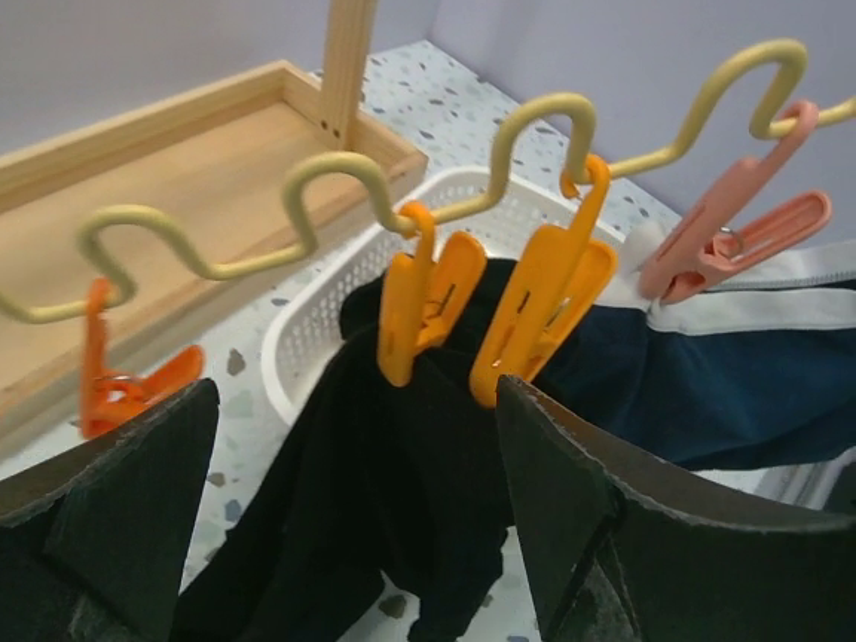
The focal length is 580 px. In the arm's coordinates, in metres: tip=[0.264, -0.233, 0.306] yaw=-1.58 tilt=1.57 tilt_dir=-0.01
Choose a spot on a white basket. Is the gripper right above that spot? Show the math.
White basket: pixel (299, 338)
Where the gripper would land: (294, 633)
Error right in the image ≈ -0.018 m
Error up in the image ≈ 0.188 m
Image right, in the arm's axes = (cos(yaw), sin(yaw)) = (cos(-1.58), sin(-1.58)) = (-0.009, -1.000)
Image up, in the arm's axes = (-sin(yaw), cos(yaw)) = (1.000, -0.009)
Move = error right × image right + error up × image up = -0.018 × (-0.009, -1.000) + 0.188 × (1.000, -0.009) = (0.188, 0.016) m
Target = tip + move = (0.264, -0.233) + (0.188, 0.016) = (0.452, -0.217) m
Distance to move = √(0.188² + 0.016²) = 0.189 m
Lined up (within 0.02 m)? 0.189 ≥ 0.02, so no
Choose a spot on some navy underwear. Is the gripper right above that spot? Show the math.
Navy underwear: pixel (737, 376)
Where the gripper would land: (294, 633)
Error right in the image ≈ 0.157 m
Error up in the image ≈ 0.044 m
Image right, in the arm's axes = (cos(yaw), sin(yaw)) = (cos(-1.58), sin(-1.58)) = (-0.009, -1.000)
Image up, in the arm's axes = (-sin(yaw), cos(yaw)) = (1.000, -0.009)
Move = error right × image right + error up × image up = 0.157 × (-0.009, -1.000) + 0.044 × (1.000, -0.009) = (0.043, -0.157) m
Target = tip + move = (0.264, -0.233) + (0.043, -0.157) = (0.307, -0.390) m
Distance to move = √(0.043² + (-0.157)²) = 0.163 m
Lined up (within 0.02 m)? 0.163 ≥ 0.02, so no
